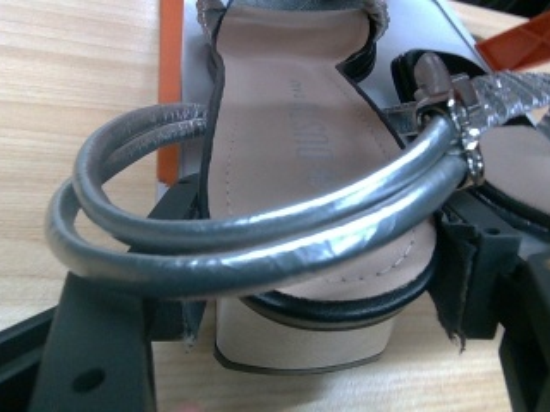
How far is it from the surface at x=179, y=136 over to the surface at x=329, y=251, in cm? Going straight from the surface at x=179, y=136 to the surface at x=329, y=251 covers 6.8 cm.
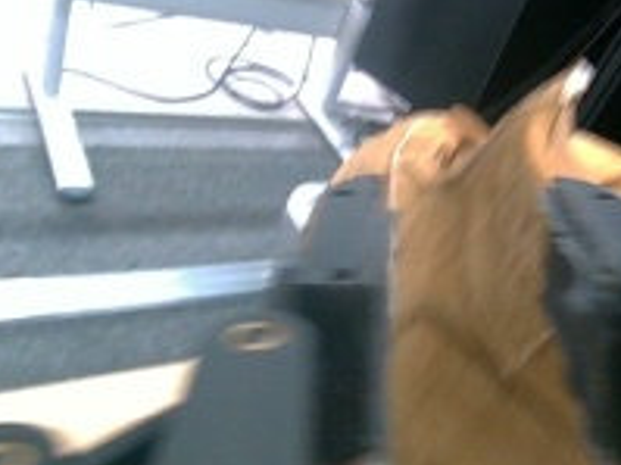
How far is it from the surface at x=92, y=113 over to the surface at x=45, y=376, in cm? Going straight from the surface at x=92, y=113 to the surface at x=45, y=376 covers 75.8 cm.
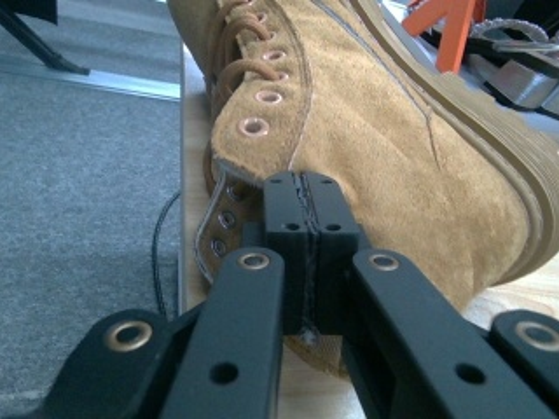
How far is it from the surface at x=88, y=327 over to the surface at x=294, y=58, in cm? Going straight from the surface at x=88, y=327 to the surface at x=294, y=58 covers 73.6 cm.
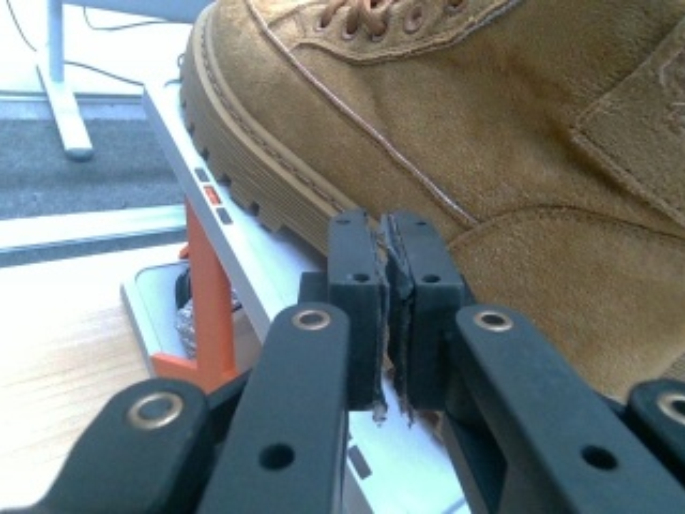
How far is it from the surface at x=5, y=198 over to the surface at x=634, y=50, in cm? Going straight from the surface at x=5, y=198 to the surface at x=634, y=50 covers 130.9 cm.
